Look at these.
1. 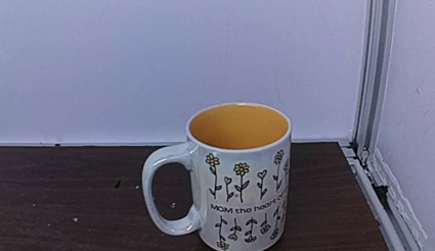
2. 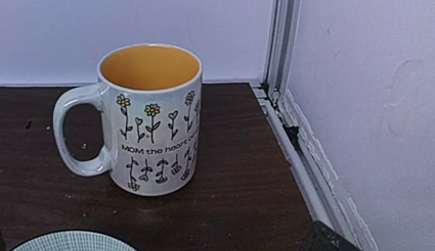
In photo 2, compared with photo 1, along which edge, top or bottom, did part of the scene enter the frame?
bottom

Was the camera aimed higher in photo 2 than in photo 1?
no

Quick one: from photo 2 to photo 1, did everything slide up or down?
down

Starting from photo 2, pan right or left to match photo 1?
left

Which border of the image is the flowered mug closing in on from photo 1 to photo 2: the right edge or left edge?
left edge

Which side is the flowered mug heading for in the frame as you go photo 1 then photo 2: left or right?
left

